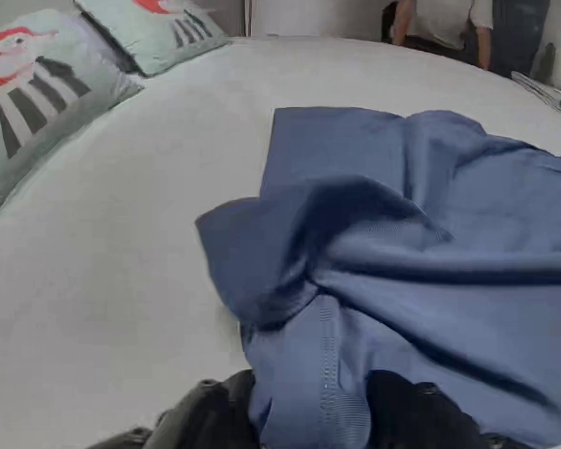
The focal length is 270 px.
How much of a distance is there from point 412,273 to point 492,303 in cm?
6.4

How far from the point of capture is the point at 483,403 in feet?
0.315

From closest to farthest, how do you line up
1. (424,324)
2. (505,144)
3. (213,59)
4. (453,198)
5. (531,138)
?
1. (424,324)
2. (453,198)
3. (505,144)
4. (531,138)
5. (213,59)

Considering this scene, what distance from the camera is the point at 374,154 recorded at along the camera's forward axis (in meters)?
0.217

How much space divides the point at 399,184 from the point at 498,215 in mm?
93

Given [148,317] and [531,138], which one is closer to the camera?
[148,317]

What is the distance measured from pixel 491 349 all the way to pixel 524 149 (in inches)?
10.93

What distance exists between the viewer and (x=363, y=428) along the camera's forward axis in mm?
90

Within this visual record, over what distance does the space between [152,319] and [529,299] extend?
0.251 meters

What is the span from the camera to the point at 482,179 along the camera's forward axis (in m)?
0.208

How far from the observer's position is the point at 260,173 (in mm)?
214

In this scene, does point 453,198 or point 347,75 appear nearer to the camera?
point 453,198

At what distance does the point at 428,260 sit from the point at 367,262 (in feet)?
0.132

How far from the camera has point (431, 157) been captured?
22.6 cm

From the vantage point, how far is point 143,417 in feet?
0.316

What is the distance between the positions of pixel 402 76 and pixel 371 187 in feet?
1.439

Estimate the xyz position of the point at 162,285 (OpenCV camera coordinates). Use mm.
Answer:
(-70, 33, 148)

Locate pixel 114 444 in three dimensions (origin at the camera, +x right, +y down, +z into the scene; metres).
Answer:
(-0.066, 0.077, 0.065)

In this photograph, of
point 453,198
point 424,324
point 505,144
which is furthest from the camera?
point 505,144

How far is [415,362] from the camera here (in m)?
0.120

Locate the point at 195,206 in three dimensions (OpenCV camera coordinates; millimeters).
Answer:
(-62, -14, 193)

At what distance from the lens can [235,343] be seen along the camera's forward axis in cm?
12.4
